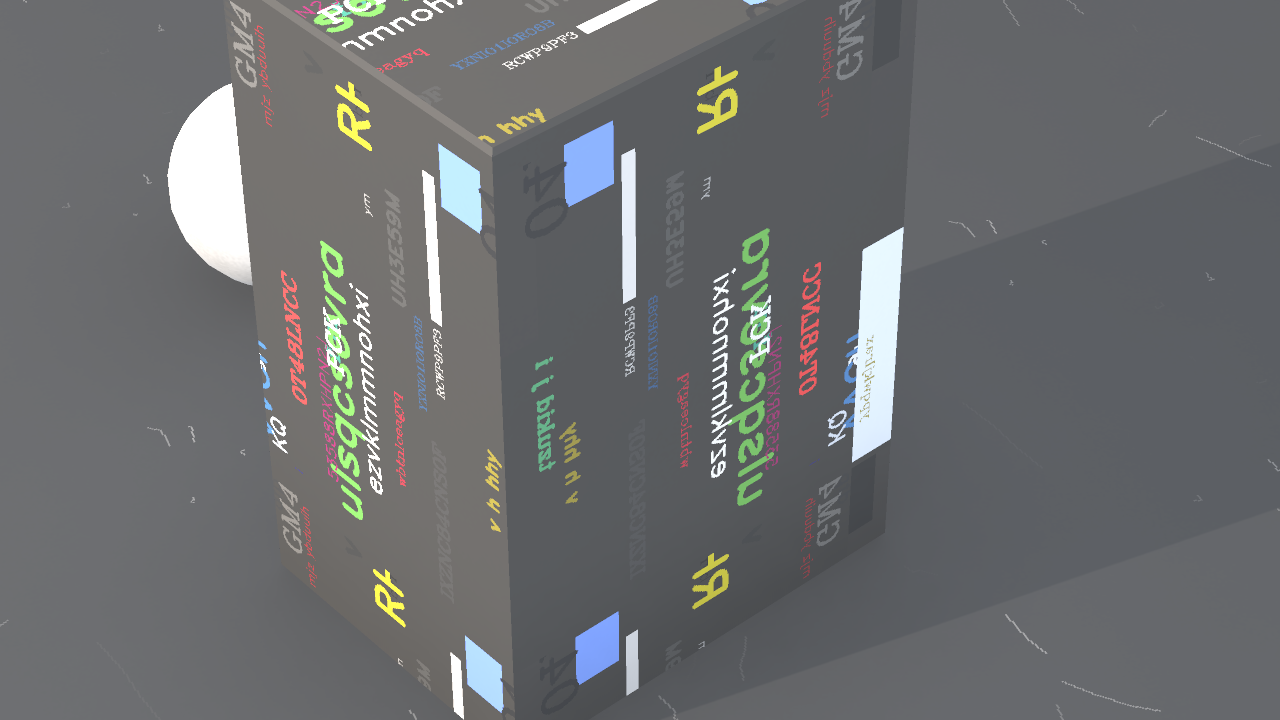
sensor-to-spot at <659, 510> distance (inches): 19.3
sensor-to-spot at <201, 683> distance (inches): 20.2
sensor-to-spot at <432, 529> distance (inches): 19.1
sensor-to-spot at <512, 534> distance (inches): 18.4
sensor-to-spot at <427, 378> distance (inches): 18.3
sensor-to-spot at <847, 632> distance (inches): 20.6
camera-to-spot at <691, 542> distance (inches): 19.7
